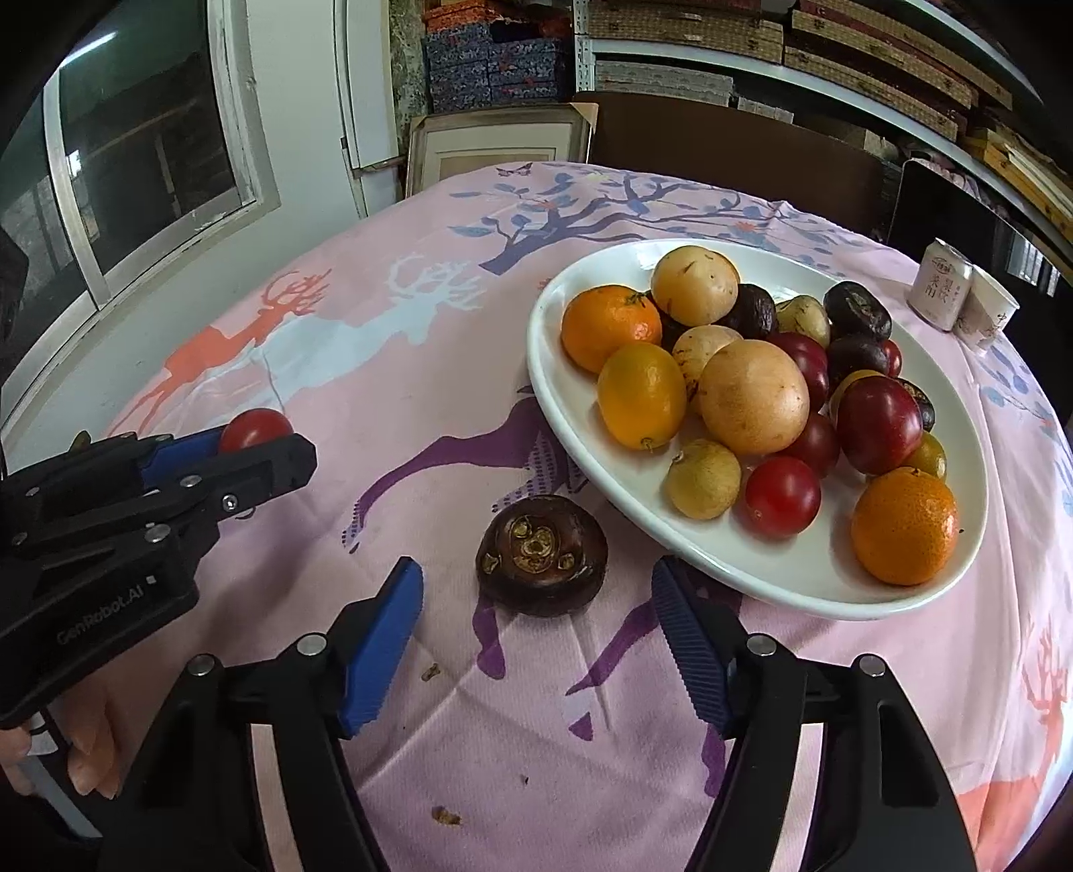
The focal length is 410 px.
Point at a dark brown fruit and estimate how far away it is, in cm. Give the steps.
Location: (543, 565)
Edge pixels: (483, 538), (605, 572)
Size in the image = √((605 - 483)² + (572 - 538)²) = 127 px
Actual size ≈ 4.1 cm
Distance from the camera = focal length · actual size / size in the image = 410 · 4.1 / 127 = 13.2 cm
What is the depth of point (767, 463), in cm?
13.1
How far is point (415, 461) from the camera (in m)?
0.175
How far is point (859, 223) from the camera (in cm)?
71.9
